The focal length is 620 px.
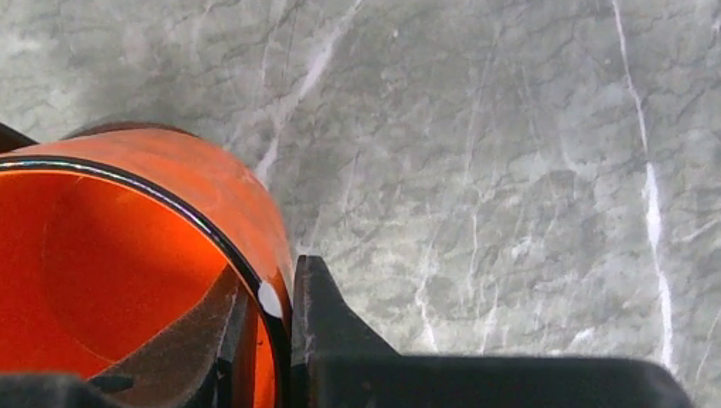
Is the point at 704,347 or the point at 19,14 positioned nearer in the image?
the point at 19,14

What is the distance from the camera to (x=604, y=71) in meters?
0.223

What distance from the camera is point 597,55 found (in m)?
0.221

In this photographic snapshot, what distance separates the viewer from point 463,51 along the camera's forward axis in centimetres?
21.4

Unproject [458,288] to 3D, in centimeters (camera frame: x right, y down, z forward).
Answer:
(3.6, 3.1, 23.3)

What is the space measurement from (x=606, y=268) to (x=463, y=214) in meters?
0.060

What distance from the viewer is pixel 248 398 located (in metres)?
0.118

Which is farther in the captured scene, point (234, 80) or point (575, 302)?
point (575, 302)

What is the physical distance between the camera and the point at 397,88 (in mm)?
214

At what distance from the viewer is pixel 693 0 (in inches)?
8.74

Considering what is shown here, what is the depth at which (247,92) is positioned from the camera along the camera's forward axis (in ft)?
0.679

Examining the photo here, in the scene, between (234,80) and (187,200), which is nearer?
(187,200)

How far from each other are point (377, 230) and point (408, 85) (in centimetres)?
5.2

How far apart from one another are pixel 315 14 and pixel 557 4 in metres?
0.083

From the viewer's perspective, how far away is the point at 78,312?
0.166 meters

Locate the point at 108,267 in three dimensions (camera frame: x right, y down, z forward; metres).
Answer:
(-0.072, 0.018, 0.169)

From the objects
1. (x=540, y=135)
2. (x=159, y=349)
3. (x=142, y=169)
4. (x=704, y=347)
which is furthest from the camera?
(x=704, y=347)

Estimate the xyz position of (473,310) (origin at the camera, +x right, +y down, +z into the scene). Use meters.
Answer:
(0.042, 0.040, 0.236)

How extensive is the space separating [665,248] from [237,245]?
189 mm

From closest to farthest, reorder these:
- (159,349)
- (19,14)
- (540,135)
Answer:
(159,349)
(19,14)
(540,135)

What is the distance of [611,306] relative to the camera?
0.800ft

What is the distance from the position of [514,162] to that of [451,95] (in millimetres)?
34
